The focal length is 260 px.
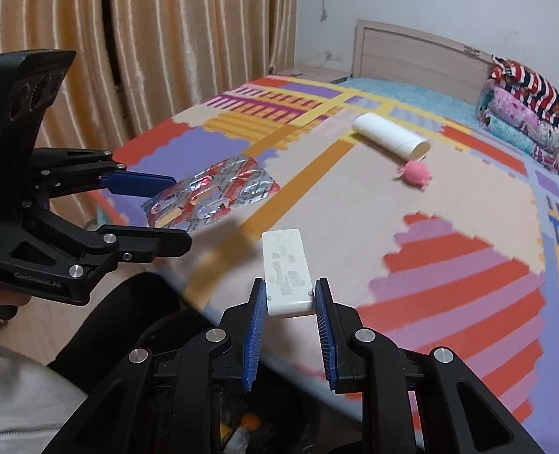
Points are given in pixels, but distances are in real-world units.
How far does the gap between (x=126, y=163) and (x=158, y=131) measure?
0.099 m

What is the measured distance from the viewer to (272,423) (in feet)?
1.034

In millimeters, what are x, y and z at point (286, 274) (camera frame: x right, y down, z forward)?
(3, 25, 131)

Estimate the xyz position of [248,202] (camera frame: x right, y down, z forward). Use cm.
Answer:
(-1.9, -1.5, 15.7)

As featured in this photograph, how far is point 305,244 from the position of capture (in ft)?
0.702

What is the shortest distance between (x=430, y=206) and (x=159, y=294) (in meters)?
0.437

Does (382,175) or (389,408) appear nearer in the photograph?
(389,408)

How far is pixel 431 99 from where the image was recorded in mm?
1332

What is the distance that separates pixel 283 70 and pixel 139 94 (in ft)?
4.141

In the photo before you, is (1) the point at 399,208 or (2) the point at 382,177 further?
(2) the point at 382,177

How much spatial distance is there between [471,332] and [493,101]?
61.42 inches

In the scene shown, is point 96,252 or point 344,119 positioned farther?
point 344,119

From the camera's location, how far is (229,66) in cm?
148.5

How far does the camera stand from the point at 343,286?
7.25 inches

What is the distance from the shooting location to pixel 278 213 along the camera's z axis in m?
0.241

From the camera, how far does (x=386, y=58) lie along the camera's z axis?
5.022 feet

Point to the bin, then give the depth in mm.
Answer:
[237,430], 304 mm

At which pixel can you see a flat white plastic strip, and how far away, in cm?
(288,276), 13.1 cm

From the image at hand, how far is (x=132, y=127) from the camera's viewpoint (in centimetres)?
116.6
